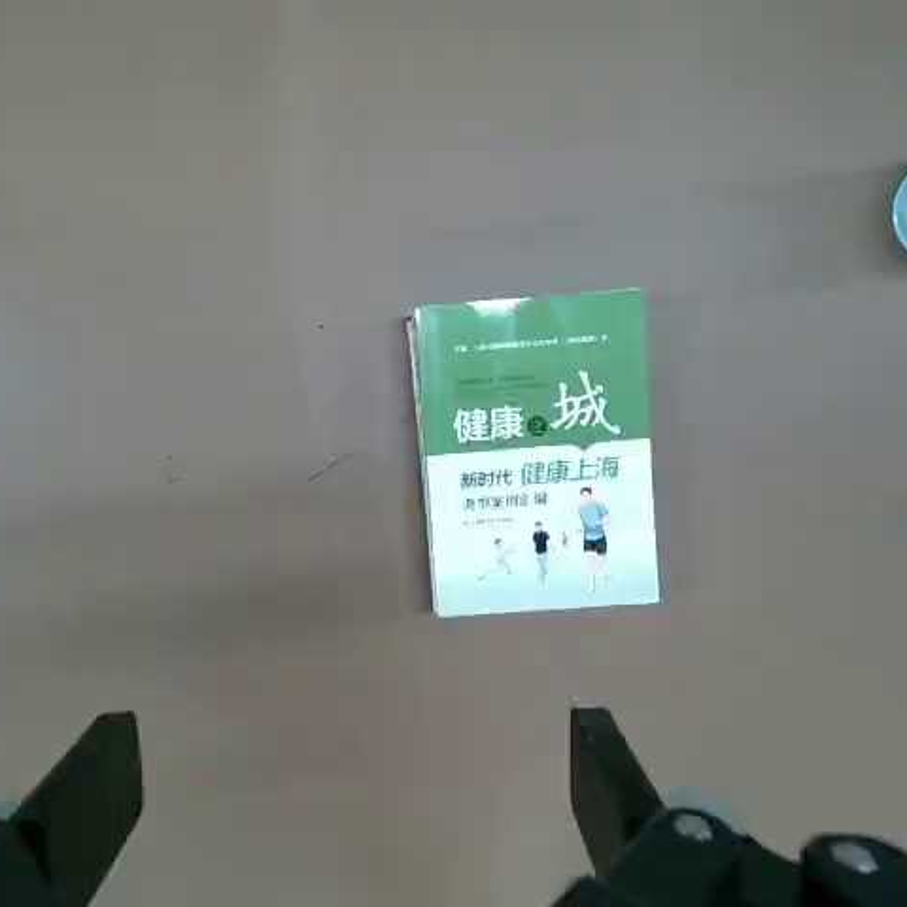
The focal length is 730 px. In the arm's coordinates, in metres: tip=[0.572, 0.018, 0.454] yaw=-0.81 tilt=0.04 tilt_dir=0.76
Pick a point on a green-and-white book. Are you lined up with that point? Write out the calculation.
Green-and-white book: at (539, 454)
Where the gripper would land: (392, 482)
Gap right in the image ≈ 0.113 m
Gap up in the image ≈ 0.025 m
Image right, in the arm's axes = (cos(yaw), sin(yaw)) = (cos(-0.81), sin(-0.81)) = (0.689, -0.724)
Image up, in the arm's axes = (-sin(yaw), cos(yaw)) = (0.724, 0.689)
Move = gap right × image right + gap up × image up = 0.113 × (0.689, -0.724) + 0.025 × (0.724, 0.689) = (0.096, -0.065) m
New position = tip + move = (0.572, 0.018) + (0.096, -0.065) = (0.668, -0.047) m
Distance to move = √(0.096² + (-0.065)²) = 0.116 m
Lined up (within 0.02 m)? 0.116 ≥ 0.02, so no
